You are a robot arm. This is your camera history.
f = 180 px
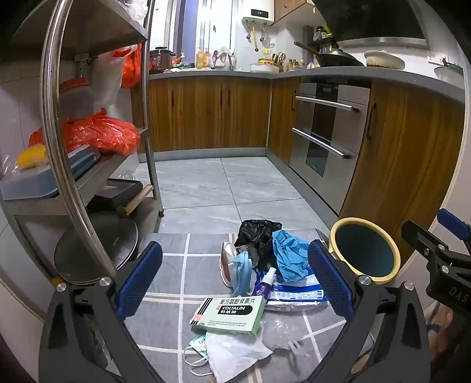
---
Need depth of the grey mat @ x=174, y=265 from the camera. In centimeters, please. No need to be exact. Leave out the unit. 39
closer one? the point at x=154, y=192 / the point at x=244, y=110 point at x=154, y=192
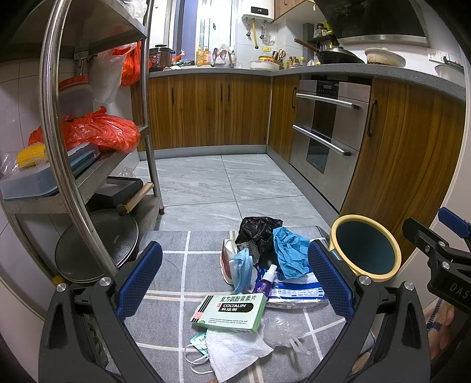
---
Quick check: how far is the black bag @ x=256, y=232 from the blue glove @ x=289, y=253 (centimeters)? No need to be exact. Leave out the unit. 8
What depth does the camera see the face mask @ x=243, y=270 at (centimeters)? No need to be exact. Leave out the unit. 32
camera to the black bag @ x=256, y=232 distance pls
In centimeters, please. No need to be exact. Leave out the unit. 39
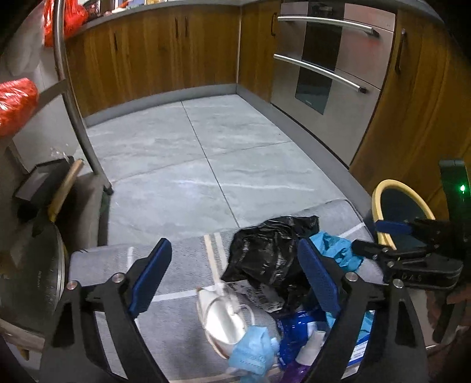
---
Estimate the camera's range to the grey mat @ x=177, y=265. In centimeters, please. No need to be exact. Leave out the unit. 22
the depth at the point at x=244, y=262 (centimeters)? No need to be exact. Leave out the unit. 14
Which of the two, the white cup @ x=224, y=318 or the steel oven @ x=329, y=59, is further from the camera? steel oven
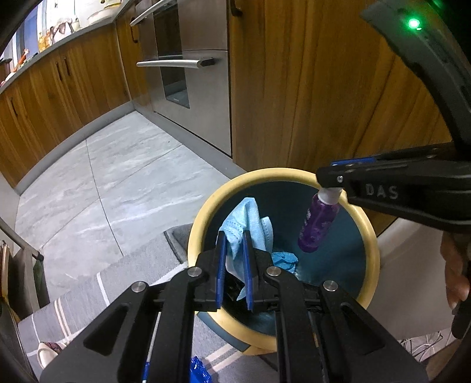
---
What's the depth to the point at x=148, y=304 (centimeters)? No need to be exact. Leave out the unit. 6
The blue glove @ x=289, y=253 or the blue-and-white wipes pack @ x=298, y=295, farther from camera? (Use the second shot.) blue glove
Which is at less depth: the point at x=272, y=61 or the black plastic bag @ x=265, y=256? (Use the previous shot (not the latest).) black plastic bag @ x=265, y=256
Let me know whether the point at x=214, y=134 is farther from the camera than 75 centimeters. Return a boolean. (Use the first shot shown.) True
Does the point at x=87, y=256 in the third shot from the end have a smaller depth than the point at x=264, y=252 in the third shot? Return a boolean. False
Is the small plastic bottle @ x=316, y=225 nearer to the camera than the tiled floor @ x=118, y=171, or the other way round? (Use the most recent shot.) small plastic bottle
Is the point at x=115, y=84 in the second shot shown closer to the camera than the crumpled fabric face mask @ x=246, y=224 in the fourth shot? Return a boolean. False
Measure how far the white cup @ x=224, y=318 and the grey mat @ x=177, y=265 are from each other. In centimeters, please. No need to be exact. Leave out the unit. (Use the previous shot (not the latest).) 11
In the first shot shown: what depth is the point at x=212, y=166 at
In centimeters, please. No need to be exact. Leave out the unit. 148
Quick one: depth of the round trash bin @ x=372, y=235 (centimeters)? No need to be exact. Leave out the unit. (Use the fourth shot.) 20
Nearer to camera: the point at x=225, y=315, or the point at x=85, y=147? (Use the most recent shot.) point at x=225, y=315
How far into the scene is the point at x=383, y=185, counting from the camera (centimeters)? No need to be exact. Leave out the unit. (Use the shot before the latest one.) 29
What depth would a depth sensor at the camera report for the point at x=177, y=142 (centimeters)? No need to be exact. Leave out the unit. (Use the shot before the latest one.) 81
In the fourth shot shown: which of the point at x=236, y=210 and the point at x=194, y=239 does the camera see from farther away point at x=194, y=239
